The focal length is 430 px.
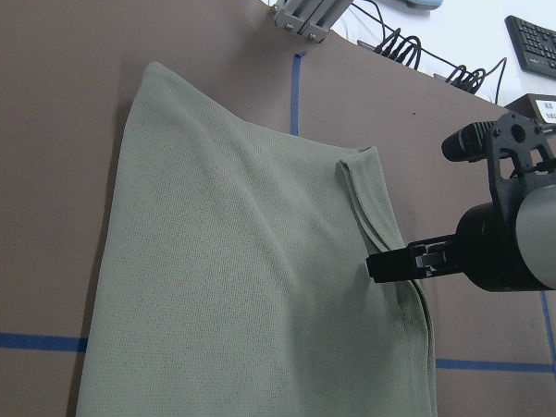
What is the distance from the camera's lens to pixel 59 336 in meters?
0.314

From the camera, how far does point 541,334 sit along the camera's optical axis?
0.565m

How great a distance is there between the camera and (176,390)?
1.097 feet

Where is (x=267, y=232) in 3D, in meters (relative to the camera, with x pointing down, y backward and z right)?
(0.024, -0.422, -0.010)

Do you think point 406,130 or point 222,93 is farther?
point 406,130

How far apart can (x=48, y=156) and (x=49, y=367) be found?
0.166 metres

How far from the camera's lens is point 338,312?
42.9 centimetres

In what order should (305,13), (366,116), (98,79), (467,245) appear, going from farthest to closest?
(366,116) → (305,13) → (98,79) → (467,245)

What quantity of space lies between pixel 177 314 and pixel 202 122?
18.4cm

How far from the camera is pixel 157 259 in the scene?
0.362 metres

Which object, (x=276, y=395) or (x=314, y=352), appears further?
(x=314, y=352)

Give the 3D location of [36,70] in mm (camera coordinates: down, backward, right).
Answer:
(-120, -373, -210)

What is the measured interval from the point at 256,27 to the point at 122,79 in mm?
183

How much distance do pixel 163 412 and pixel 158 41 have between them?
1.146ft

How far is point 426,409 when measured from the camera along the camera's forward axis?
17.34 inches

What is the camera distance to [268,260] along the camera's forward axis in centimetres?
41.2

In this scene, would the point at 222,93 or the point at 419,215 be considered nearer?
the point at 222,93

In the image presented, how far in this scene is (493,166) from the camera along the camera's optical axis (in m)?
0.308

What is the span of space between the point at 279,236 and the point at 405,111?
28.2 centimetres

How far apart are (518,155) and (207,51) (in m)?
0.321

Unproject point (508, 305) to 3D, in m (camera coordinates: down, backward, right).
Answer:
(0.125, -0.553, 0.296)

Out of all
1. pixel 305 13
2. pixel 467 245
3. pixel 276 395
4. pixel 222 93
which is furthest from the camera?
pixel 305 13

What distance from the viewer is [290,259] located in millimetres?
424
